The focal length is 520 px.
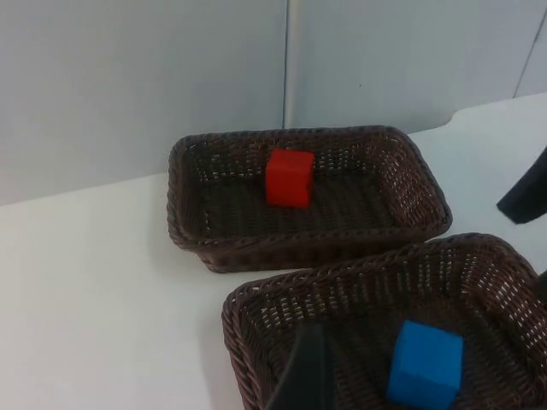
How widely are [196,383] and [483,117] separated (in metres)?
0.589

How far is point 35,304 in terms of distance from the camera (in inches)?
20.99

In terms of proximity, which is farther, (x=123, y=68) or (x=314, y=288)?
(x=123, y=68)

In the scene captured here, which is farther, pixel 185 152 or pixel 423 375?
pixel 185 152

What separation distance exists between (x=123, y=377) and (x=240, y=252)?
154 mm

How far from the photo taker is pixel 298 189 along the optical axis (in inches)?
23.58

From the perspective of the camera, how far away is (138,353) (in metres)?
0.496

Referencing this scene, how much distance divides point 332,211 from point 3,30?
15.23 inches

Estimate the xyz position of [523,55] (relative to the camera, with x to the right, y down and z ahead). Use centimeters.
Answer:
(36.7, -23.8, 78.7)

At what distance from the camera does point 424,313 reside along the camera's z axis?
52.1 centimetres

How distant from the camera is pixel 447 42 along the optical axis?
71.6cm

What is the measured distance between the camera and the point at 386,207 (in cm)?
62.8

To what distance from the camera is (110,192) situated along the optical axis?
658 mm

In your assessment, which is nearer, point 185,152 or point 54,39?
point 54,39

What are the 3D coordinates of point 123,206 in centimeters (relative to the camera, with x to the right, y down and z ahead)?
(-18.7, -1.0, 64.1)

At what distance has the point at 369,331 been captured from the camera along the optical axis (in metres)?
0.504

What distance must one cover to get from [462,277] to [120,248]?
36.9 cm

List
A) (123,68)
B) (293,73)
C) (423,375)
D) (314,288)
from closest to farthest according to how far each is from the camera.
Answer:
(423,375), (314,288), (123,68), (293,73)

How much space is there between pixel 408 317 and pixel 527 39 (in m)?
0.495

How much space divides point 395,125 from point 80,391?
0.556 meters

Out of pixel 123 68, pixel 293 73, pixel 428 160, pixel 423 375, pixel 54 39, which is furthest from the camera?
pixel 428 160

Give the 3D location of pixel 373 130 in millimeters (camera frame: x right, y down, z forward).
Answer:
(120, -105, 654)

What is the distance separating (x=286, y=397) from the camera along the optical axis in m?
0.085
